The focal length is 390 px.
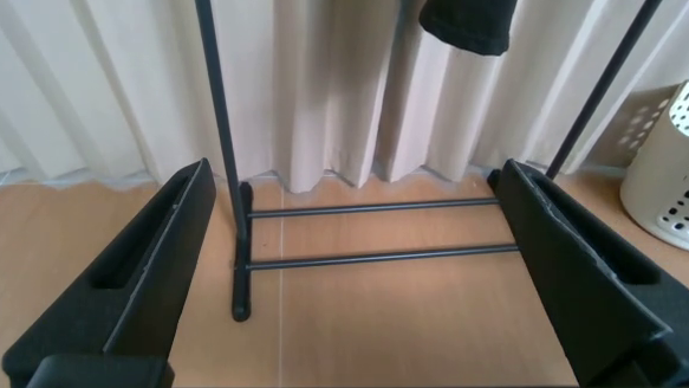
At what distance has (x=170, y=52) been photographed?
0.866 m

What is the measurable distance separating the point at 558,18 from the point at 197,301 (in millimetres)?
1050

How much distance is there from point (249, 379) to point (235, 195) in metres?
0.390

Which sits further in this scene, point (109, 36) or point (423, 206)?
point (423, 206)

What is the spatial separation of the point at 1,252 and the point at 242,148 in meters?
0.687

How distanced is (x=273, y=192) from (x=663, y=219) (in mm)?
1068

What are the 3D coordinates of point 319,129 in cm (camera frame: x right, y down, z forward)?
(-6.9, -17.5, 105.1)

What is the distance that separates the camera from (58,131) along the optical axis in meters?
1.009

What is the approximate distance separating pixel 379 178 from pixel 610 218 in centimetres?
67.8

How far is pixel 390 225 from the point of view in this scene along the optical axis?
108.6 cm

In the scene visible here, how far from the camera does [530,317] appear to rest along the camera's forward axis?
0.901m

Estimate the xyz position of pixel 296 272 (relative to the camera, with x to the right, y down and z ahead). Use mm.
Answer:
(-121, 195, 959)

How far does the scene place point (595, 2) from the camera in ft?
2.757

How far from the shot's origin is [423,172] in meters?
1.223

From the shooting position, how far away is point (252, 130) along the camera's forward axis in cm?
103.7

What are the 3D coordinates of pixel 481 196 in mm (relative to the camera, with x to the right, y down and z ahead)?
(413, 9, 1186)

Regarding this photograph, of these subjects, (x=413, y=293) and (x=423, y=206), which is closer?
(x=413, y=293)

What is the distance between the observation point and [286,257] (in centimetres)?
99.1

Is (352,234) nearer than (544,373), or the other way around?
(544,373)

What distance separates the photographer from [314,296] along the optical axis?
35.95 inches

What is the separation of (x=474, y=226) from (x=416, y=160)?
250mm
